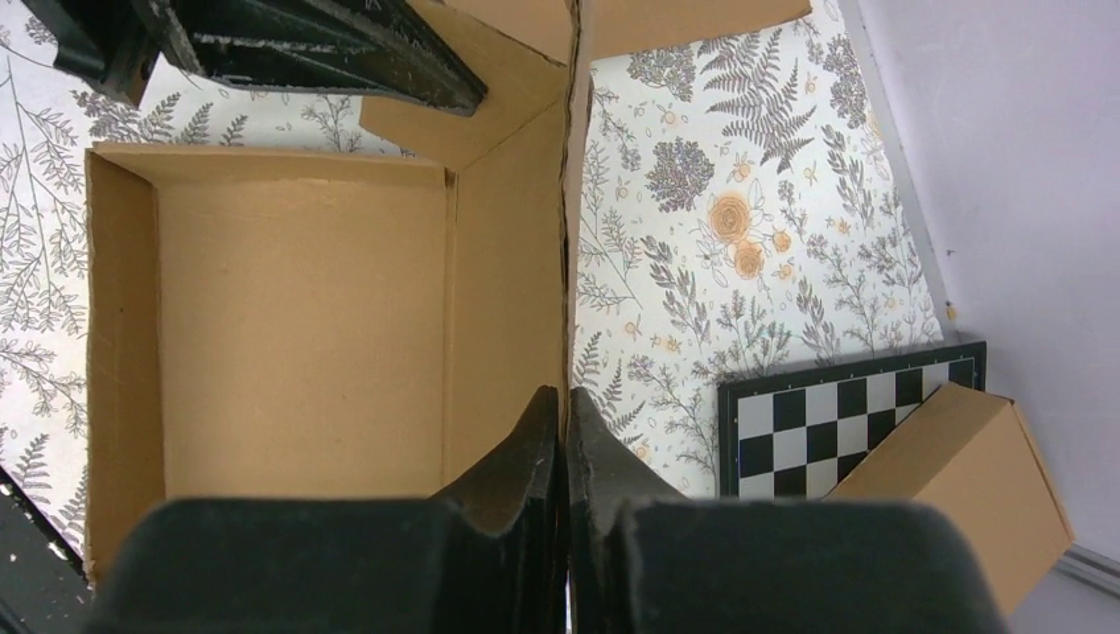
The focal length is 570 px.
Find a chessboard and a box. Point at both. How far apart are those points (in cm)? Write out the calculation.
Chessboard: pixel (806, 422), depth ≈ 50.7 cm
Box: pixel (958, 458), depth ≈ 48.5 cm
Gap in the image plane ≈ 12.6 cm
Depth gap = 50.7 - 48.5 = 2.2 cm
Straight-line distance = √(gap in the image plane² + depth gap²) = √(12.6² + 2.2²) = 12.8 cm
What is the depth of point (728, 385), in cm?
47.9
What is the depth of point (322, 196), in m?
0.364
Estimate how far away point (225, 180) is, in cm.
34.4
